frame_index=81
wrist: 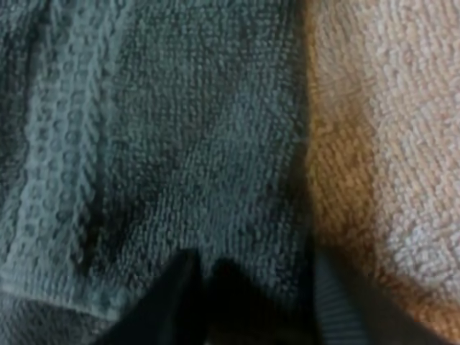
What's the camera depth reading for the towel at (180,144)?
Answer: 0.141 metres
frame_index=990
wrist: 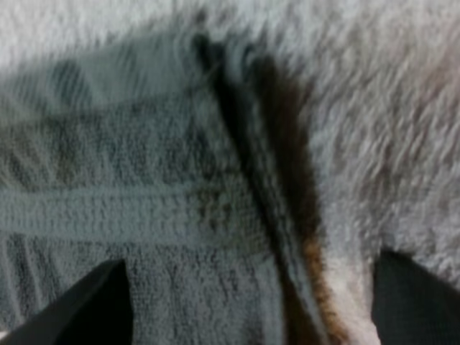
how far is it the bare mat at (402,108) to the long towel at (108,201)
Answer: 0.125 metres
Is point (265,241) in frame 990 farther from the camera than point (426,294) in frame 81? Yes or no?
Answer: yes
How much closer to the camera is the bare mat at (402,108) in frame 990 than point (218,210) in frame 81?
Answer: 0.036 metres
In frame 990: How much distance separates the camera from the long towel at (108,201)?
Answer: 0.183 metres
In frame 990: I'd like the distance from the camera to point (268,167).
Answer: 0.141 metres
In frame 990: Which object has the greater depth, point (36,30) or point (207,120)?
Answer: point (36,30)
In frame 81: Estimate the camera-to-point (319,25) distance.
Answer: 0.138 metres
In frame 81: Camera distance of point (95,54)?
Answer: 0.150 metres
